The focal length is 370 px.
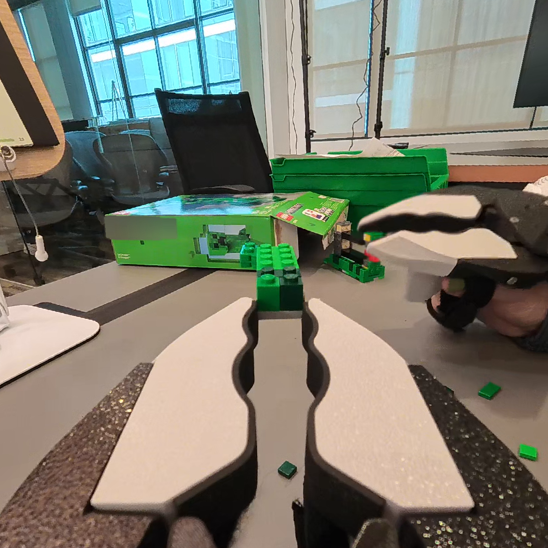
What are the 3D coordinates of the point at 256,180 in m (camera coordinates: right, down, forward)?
(-0.075, -0.371, 1.628)

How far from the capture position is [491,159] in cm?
95.2

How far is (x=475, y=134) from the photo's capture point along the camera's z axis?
12.301 ft

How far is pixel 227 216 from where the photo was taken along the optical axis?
0.507 m

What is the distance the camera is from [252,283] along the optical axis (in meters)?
0.478

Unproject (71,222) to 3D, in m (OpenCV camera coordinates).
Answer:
(-1.722, -0.392, 3.263)

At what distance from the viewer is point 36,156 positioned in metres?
0.369

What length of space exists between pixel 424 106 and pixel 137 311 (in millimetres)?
4234

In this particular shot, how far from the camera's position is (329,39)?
427.7cm

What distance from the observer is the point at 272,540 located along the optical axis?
0.154 m

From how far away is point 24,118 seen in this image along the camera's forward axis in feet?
1.186

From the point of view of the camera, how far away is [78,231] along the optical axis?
11.038 feet

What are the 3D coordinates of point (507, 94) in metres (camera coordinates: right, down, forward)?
(2.089, -1.550, 3.556)
